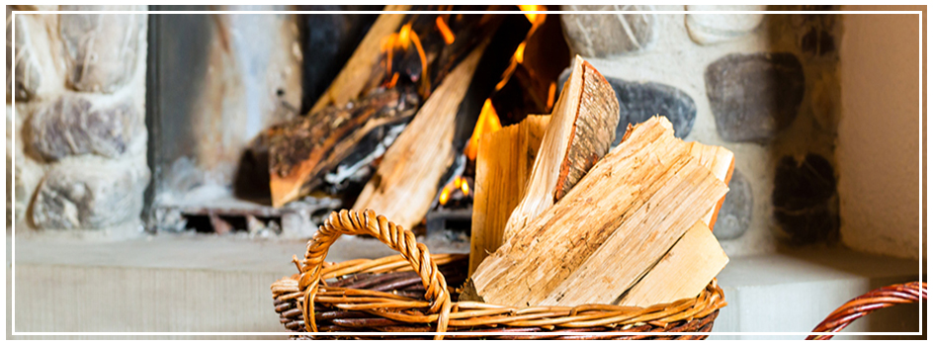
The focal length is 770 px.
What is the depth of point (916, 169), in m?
1.13
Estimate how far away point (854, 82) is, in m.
1.24
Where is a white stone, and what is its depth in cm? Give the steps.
Location: (721, 23)
Edge pixels: (687, 28), (763, 17)
Size in pixels = √((763 − 687)² + (28 − 17)²) = 77 px
Actual size ≈ 12.0 cm
Distance from the camera = focal length × actual size / size in pixels = 770 × 12.0 / 77 = 120.0 cm
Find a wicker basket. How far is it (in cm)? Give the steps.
Location: (434, 304)
Edge pixels: (272, 285), (711, 328)
Size in pixels = √((711 − 272)² + (328 − 285)²) = 441 px
Actual size ≈ 42.2 cm
Distance from the camera = focal length × actual size / size in pixels = 770 × 42.2 / 441 = 73.7 cm
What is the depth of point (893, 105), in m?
1.17
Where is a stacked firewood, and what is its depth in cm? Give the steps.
Location: (593, 207)
Edge pixels: (474, 215), (723, 197)
Size in pixels = √((723 − 474)² + (215 − 197)²) = 250 px
Actual size ≈ 26.4 cm
Distance from the camera = focal length × actual size / size in pixels = 770 × 26.4 / 250 = 81.3 cm
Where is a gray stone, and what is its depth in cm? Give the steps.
Location: (647, 104)
Edge pixels: (557, 82), (696, 116)
Size in pixels = √((696 − 557)² + (116 − 82)²) = 143 px
Actual size ≈ 22.1 cm
Distance from the camera = focal length × actual size / size in pixels = 770 × 22.1 / 143 = 119.0 cm
